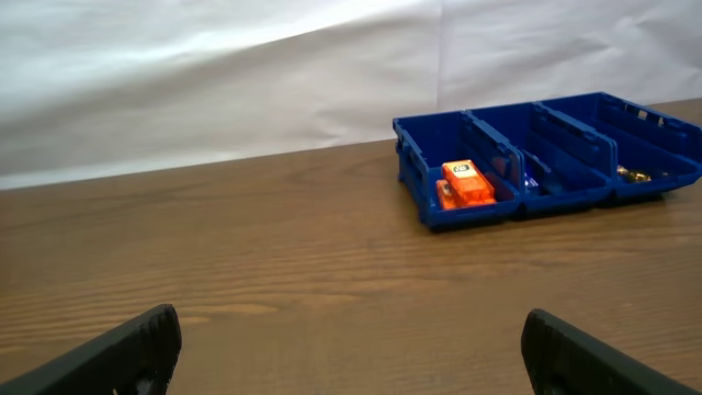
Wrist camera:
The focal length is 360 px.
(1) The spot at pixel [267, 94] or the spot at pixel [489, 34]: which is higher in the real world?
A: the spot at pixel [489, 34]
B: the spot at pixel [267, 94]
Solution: A: the spot at pixel [489, 34]
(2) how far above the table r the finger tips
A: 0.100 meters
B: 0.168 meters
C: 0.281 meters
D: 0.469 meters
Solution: B: 0.168 meters
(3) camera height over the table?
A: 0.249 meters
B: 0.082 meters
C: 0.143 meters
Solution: A: 0.249 meters
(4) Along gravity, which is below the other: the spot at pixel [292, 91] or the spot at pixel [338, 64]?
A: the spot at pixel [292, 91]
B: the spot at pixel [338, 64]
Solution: A: the spot at pixel [292, 91]
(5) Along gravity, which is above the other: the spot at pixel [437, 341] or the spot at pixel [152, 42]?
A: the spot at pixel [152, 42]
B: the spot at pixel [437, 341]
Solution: A: the spot at pixel [152, 42]
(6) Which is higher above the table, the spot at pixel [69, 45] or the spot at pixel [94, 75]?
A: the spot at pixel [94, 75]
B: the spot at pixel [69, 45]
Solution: B: the spot at pixel [69, 45]
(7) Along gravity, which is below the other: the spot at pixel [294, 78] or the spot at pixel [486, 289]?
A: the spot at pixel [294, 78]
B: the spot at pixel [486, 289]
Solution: B: the spot at pixel [486, 289]
